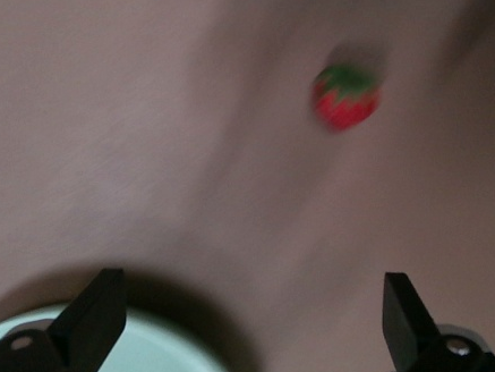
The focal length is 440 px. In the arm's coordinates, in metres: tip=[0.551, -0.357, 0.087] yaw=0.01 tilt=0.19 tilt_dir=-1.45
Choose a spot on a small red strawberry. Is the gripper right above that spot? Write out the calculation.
Small red strawberry: at (346, 92)
Going straight down, the gripper lands at: (261, 194)
Offset right in the image ≈ 0.045 m
Offset up in the image ≈ 0.062 m
Image right, in the arm's axes = (cos(yaw), sin(yaw)) = (cos(0.01), sin(0.01)) = (1.000, 0.010)
Image up, in the arm's axes = (-sin(yaw), cos(yaw)) = (-0.010, 1.000)
Move = offset right × image right + offset up × image up = 0.045 × (1.000, 0.010) + 0.062 × (-0.010, 1.000) = (0.044, 0.062) m
New position = tip + move = (0.551, -0.357) + (0.044, 0.062) = (0.595, -0.295) m
Distance to move = √(0.044² + 0.062²) = 0.076 m
Lined up (within 0.02 m)? 0.076 ≥ 0.02, so no
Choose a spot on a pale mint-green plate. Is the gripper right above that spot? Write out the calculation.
Pale mint-green plate: at (155, 361)
Going straight down, the gripper lands at: (261, 194)
Offset right in the image ≈ -0.073 m
Offset up in the image ≈ -0.115 m
Image right, in the arm's axes = (cos(yaw), sin(yaw)) = (cos(0.01), sin(0.01)) = (1.000, 0.010)
Image up, in the arm's axes = (-sin(yaw), cos(yaw)) = (-0.010, 1.000)
Move = offset right × image right + offset up × image up = -0.073 × (1.000, 0.010) + (-0.115) × (-0.010, 1.000) = (-0.072, -0.116) m
New position = tip + move = (0.551, -0.357) + (-0.072, -0.116) = (0.479, -0.473) m
Distance to move = √((-0.072)² + (-0.116)²) = 0.137 m
Lined up (within 0.02 m)? 0.137 ≥ 0.02, so no
